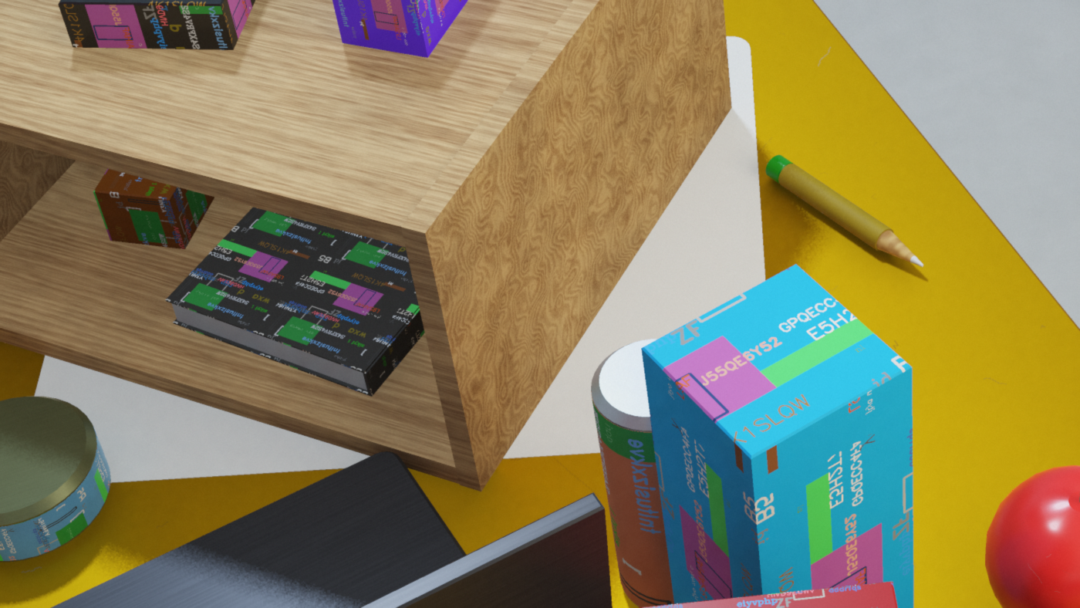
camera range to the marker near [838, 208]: 115.7 centimetres
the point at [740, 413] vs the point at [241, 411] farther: the point at [241, 411]
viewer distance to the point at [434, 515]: 103.9 centimetres
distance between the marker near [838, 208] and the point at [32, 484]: 43.7 centimetres
